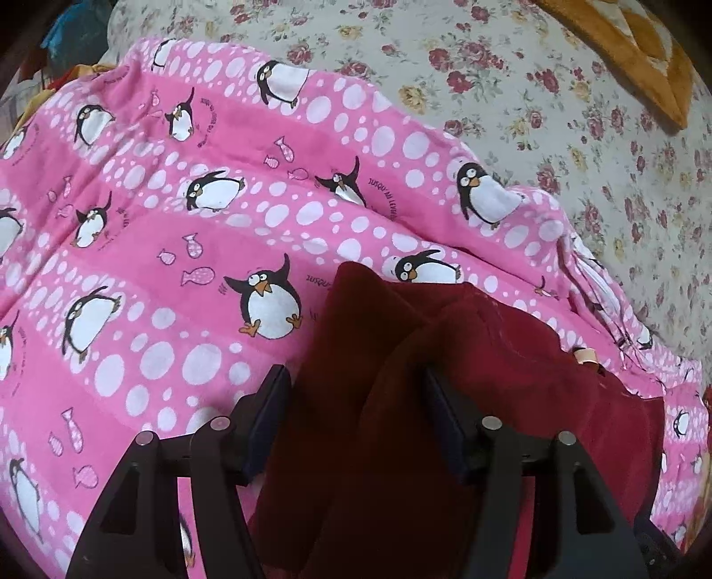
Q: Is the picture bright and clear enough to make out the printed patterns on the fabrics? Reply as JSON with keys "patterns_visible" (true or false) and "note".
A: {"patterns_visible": true, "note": "The light is good enough to make out the prints, though fine details look a bit soft and the corners are dark."}
Q: does the camera sit more than 10 centimetres from the pink penguin blanket located at [177, 249]
Answer yes or no.
A: yes
Q: How far are the tan label located at [584, 356] and the dark red fleece garment located at [445, 356] from each other? Reply in plain English.
A: About 17.7 centimetres, straight-line.
Q: Answer this for the image: the dark red fleece garment located at [445, 356] closer to the camera than the cream floral bedspread located at [556, 111]? Answer yes or no.
A: yes
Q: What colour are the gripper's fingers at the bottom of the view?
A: Black
Q: What depth would a depth sensor at the camera report for the tan label located at [584, 356]? Reply in plain English.
A: It's 17.8 centimetres away.
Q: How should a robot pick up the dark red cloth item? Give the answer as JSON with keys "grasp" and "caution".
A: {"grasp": "Pinch a raised fold of the dark red cloth between the fingers and lift slowly.", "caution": "Avoid catching the printed fabric underneath, and expect the soft cloth to sag and change shape."}
